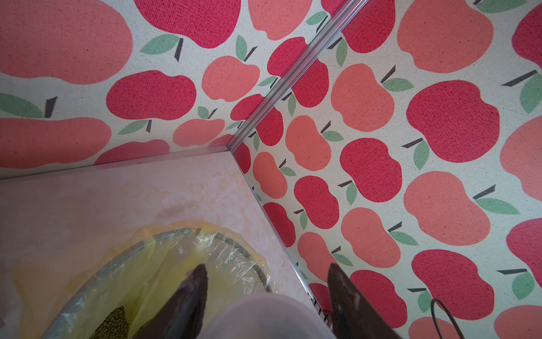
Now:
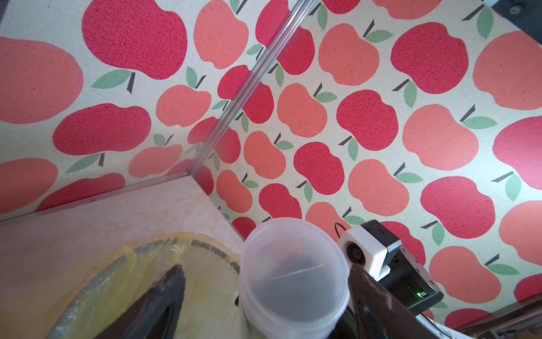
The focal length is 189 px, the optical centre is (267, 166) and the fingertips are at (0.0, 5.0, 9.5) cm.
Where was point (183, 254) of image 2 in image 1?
[205, 247]
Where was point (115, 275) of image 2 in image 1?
[131, 262]
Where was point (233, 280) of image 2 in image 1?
[253, 284]
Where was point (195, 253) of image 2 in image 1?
[217, 248]
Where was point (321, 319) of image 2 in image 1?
out of view
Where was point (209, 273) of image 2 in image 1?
[229, 272]
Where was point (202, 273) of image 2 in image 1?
[223, 270]
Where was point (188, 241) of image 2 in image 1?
[212, 234]
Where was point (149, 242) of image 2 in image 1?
[170, 231]
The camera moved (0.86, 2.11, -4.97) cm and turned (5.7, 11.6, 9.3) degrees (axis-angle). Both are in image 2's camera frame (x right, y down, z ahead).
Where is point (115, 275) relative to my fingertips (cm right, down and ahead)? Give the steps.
In image 1: (131, 262)
Lens distortion: small
Without the rotation = (131, 262) rotated by (-5.7, -11.6, -9.3) degrees = (74, 340)
Disparity in y = 340 − 275 = 65 px
Pixels from centre = 340 − 166 = 174 px
Depth = (focal length × move down − pixels from centre × move ahead) / disparity = (189 × 2.11 − 174 × (-4.97)) / 65 = (398.79 − (-864.78)) / 65 = 1263.57 / 65 = 19.4 cm
Right of the camera ≈ -15.6 cm
Down from the camera ≈ 10.5 cm
From the fingertips = (right, down, depth) − fingertips = (-15.6, 10.5, 19.4) − (0.0, 5.0, 9.5) = (-15.6, 5.5, 9.9) cm
Between the fingers? no
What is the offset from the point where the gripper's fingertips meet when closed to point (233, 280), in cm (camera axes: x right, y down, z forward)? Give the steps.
In image 1: (253, 284)
Lens distortion: small
Without the rotation = (253, 284) rotated by (-5.7, -11.6, -9.3) degrees = (234, 320)
Disparity in y = 320 − 280 = 40 px
Pixels from centre = 320 − 166 = 154 px
Depth = (focal length × move down − pixels from centre × move ahead) / disparity = (189 × 2.11 − 154 × (-4.97)) / 40 = (398.79 − (-765.38)) / 40 = 1164.17 / 40 = 29.1 cm
Right of the camera ≈ -5.2 cm
Down from the camera ≈ 16.4 cm
From the fingertips = (right, down, depth) − fingertips = (-5.2, 16.4, 29.1) − (0.0, 5.0, 9.5) = (-5.2, 11.4, 19.6) cm
Between the fingers? no
